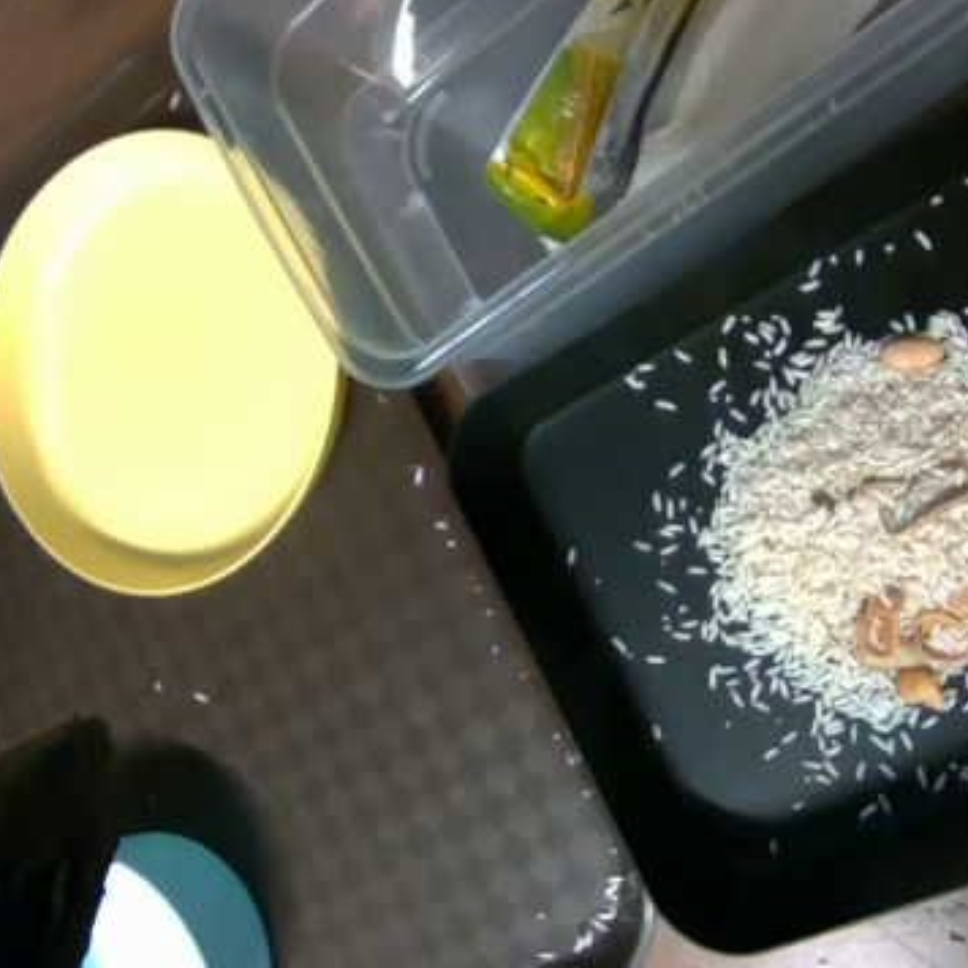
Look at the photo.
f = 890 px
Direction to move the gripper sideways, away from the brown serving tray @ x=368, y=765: right.
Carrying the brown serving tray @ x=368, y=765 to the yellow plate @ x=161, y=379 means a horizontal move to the left in the frame.
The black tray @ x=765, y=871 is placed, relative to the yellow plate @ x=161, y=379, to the right in this shot.
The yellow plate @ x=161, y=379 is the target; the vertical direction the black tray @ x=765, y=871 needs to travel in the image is up.
